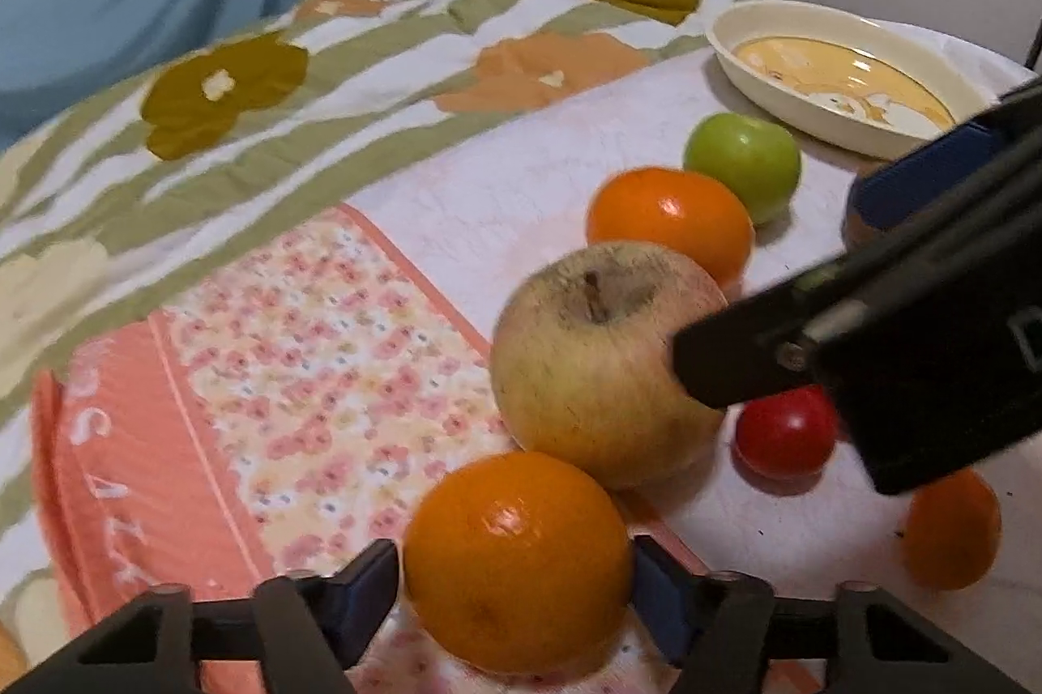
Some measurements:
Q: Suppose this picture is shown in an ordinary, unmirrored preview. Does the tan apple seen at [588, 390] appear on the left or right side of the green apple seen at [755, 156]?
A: Left
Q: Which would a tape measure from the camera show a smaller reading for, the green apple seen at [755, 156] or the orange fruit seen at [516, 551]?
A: The orange fruit
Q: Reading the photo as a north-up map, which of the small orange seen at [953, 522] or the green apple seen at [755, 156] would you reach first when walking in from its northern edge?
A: The green apple
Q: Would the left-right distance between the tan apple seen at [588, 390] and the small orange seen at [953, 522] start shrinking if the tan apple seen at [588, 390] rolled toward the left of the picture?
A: No
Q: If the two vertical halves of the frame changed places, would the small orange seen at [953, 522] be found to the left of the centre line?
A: Yes
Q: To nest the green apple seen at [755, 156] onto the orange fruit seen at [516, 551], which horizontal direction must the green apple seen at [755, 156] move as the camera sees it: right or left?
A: Left
